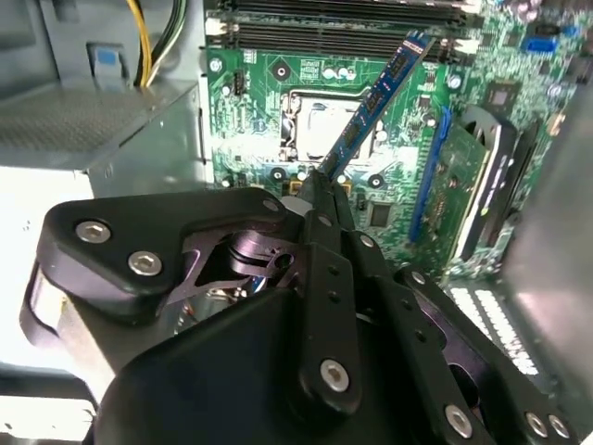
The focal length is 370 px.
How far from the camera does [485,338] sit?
0.351 feet

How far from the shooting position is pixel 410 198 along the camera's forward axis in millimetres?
286

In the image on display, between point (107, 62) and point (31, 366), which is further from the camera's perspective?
point (107, 62)

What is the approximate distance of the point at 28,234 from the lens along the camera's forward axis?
0.142 metres

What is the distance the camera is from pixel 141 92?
0.225 meters

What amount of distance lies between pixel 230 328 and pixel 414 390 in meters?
0.038

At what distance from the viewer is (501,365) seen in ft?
0.314

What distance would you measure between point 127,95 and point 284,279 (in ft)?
0.568

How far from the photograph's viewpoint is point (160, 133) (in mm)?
194

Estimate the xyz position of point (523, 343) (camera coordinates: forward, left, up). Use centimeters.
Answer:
(26.9, -16.9, -9.2)

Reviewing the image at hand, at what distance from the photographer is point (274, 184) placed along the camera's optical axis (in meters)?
0.285

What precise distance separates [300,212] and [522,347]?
0.755 feet

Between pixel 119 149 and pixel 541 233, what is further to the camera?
pixel 541 233

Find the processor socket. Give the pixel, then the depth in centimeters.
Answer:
[320, 126], 25.3 centimeters

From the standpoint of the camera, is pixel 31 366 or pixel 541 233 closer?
pixel 31 366

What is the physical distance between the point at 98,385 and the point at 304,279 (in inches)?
1.85

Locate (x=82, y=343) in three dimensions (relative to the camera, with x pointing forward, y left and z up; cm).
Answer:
(7.0, 4.1, -2.4)

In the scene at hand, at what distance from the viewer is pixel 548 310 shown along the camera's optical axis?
25.9 cm
